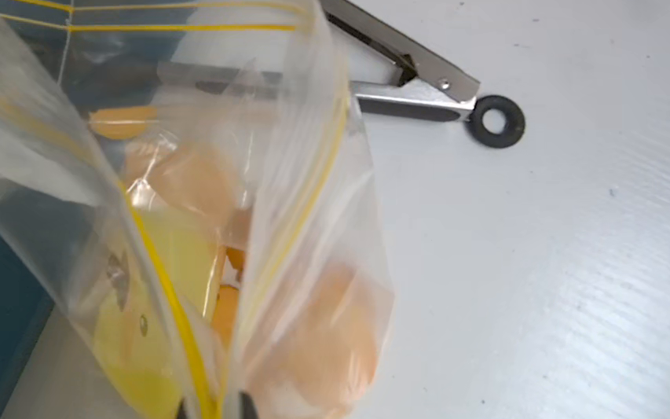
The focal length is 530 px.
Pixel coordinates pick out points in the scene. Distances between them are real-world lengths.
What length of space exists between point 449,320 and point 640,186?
94mm

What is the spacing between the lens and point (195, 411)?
89 mm

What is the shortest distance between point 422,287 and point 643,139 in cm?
11.0

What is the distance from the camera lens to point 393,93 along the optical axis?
0.25m

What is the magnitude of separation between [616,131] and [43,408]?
0.27 metres

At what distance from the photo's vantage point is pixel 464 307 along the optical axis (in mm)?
241

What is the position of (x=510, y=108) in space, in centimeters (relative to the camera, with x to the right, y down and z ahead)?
(7.4, -4.4, 25.3)

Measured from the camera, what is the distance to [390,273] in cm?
24.2

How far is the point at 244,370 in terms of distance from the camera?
73mm

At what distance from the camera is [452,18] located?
263mm

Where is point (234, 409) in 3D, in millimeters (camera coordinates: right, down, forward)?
(-17, 30, 91)

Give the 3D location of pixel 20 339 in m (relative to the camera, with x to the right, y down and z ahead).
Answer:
(-0.144, 0.057, 0.227)

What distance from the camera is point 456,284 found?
0.24 metres

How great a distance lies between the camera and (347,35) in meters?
0.26

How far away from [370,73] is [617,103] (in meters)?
0.10

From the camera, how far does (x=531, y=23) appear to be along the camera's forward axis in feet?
0.86
